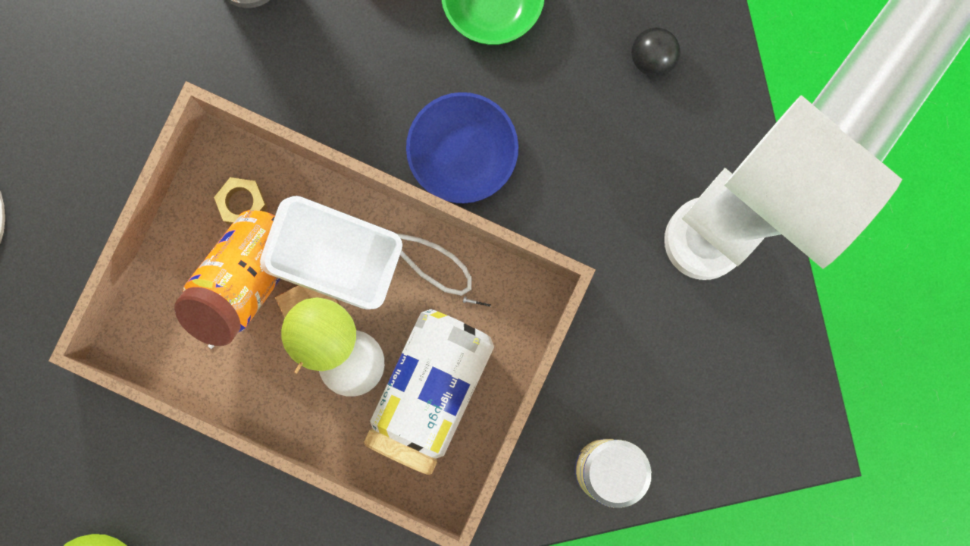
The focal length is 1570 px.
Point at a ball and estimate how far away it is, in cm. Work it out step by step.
Pixel: (655, 51)
Opposite edges: (638, 34), (672, 68)
Size in the image = sqrt((672 - 638)**2 + (68 - 34)**2) = 48 px
Actual size ~ 4.2 cm
Distance from the camera = focal length * actual size / size in the image = 1570 * 4.2 / 48 = 137.4 cm
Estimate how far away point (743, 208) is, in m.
0.85
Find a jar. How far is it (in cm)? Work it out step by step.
Pixel: (429, 390)
Opposite edges: (396, 461), (461, 321)
Size in the image = sqrt((461 - 396)**2 + (461 - 321)**2) = 154 px
Actual size ~ 12.7 cm
Distance from the camera = focal length * actual size / size in the image = 1570 * 12.7 / 154 = 129.5 cm
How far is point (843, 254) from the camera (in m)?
2.16
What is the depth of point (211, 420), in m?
1.35
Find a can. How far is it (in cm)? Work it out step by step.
Pixel: (613, 472)
Opposite edges: (596, 500), (630, 443)
Size in the image = sqrt((630 - 596)**2 + (500 - 443)**2) = 66 px
Actual size ~ 5.2 cm
Distance from the camera = focal length * actual size / size in the image = 1570 * 5.2 / 66 = 123.7 cm
